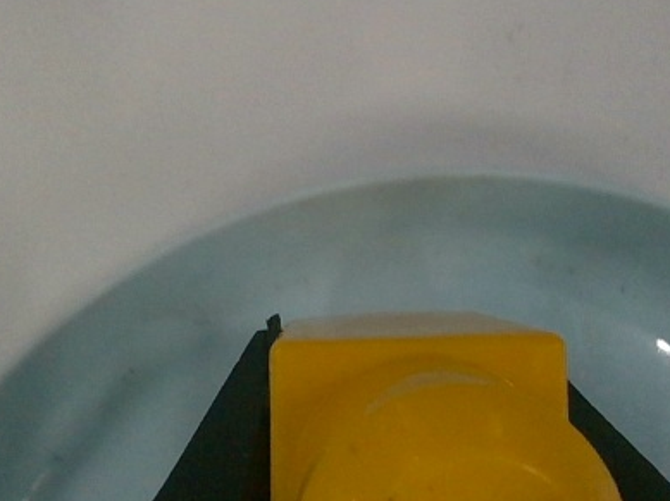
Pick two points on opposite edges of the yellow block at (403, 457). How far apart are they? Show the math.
True size ≈ 3.2 cm
Endpoints: (271, 457), (598, 457)
Apparent size = 598 - 271 = 327 px
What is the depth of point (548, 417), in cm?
6.4
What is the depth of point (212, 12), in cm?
13.8
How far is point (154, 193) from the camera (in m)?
0.129
